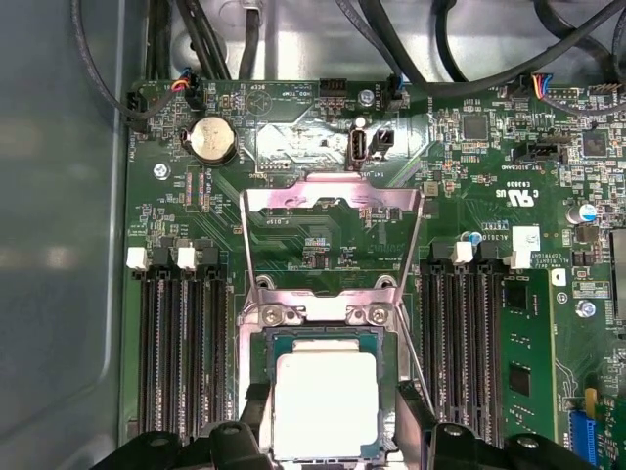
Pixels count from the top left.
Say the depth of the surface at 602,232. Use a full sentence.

The picture puts the surface at 602,232 at a depth of 181 mm.

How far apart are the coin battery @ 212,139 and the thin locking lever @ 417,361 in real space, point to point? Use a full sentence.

The segment joining the coin battery @ 212,139 and the thin locking lever @ 417,361 has a length of 134 mm.

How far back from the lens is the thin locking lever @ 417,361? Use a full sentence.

The depth at the thin locking lever @ 417,361 is 172 mm.

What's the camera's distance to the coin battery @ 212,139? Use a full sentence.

Relative to the camera, the coin battery @ 212,139 sits at a depth of 173 mm.

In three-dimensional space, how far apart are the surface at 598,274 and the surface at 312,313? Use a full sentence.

The surface at 598,274 and the surface at 312,313 sit about 135 mm from each other.

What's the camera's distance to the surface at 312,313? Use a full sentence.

From the lens, the surface at 312,313 is about 169 mm away.

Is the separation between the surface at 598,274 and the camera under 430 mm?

Yes.

